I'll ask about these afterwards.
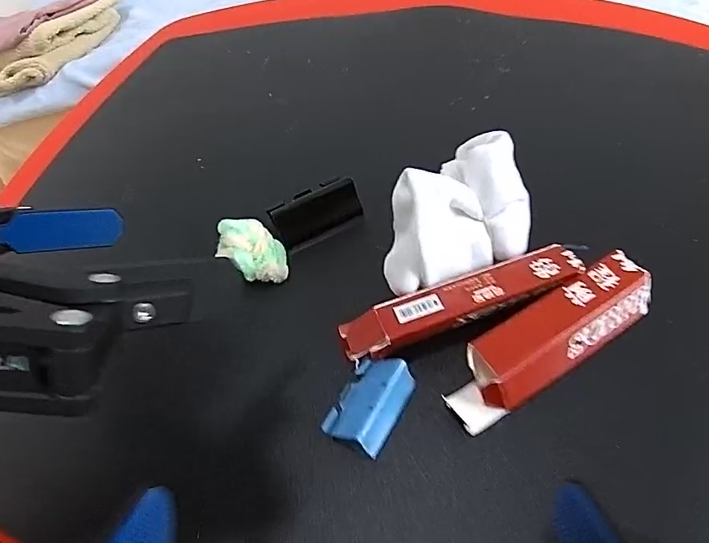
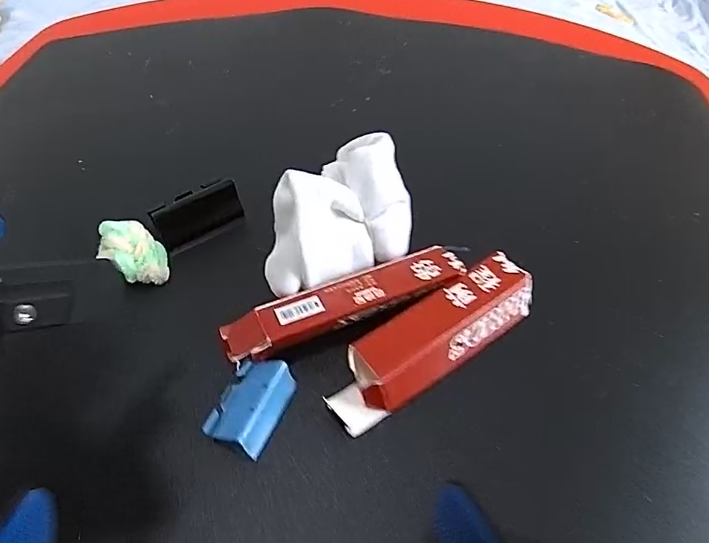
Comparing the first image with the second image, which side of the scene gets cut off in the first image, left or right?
Right

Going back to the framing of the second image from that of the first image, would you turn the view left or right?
Right

